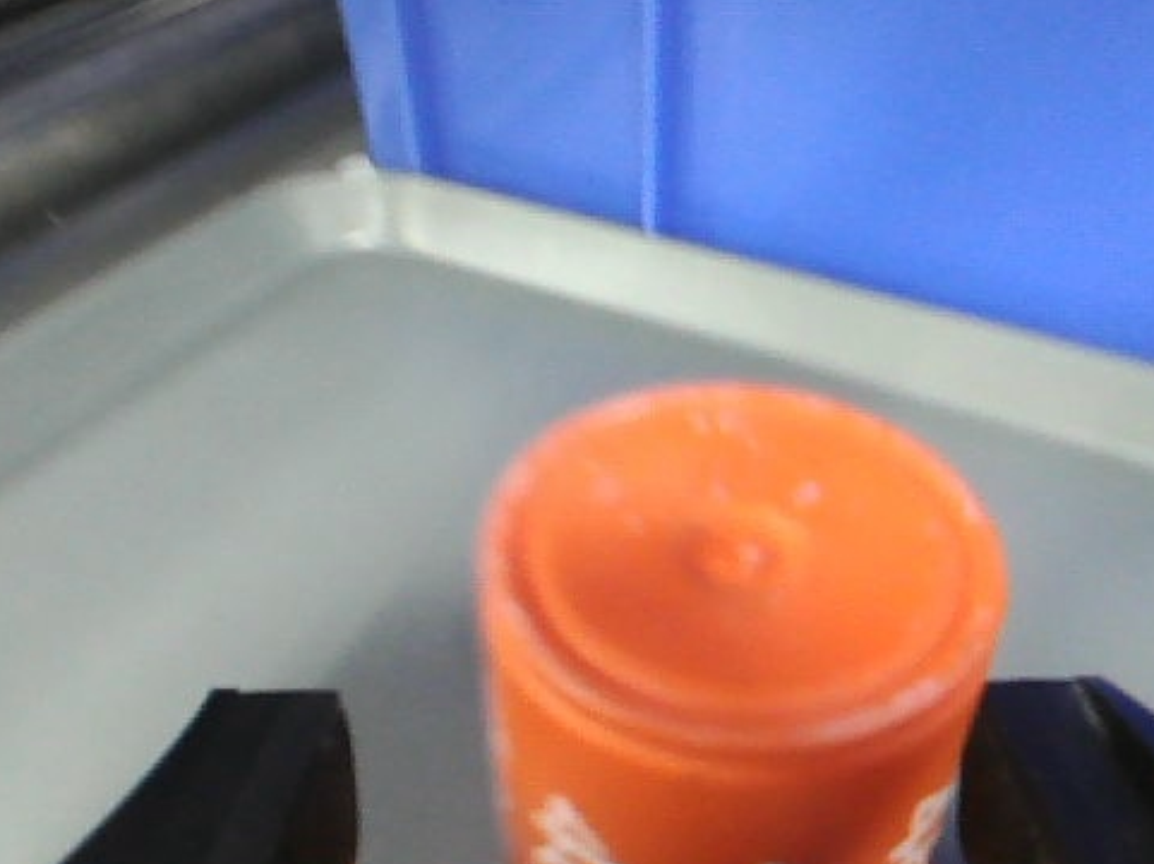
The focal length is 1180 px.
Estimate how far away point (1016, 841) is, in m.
0.089
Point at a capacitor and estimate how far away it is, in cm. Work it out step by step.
Pixel: (740, 697)
Edge pixels: (490, 718), (972, 718)
Size in the image = 972 - 490 = 482 px
Physical size: about 3.8 cm
Depth = focal length * physical size / size in the image = 1180 * 3.8 / 482 = 9.3 cm
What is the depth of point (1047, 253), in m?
0.236
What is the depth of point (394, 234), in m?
0.289
